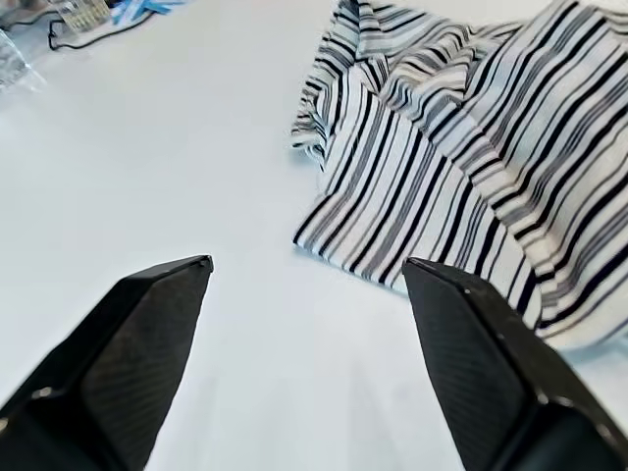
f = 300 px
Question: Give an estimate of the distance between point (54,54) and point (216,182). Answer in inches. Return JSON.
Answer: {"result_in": 18.8}

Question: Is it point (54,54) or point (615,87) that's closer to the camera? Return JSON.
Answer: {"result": "point (615,87)"}

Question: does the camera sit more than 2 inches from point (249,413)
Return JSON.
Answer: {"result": true}

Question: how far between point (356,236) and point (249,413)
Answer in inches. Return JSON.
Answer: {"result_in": 4.2}

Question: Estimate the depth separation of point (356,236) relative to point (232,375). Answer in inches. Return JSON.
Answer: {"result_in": 1.1}

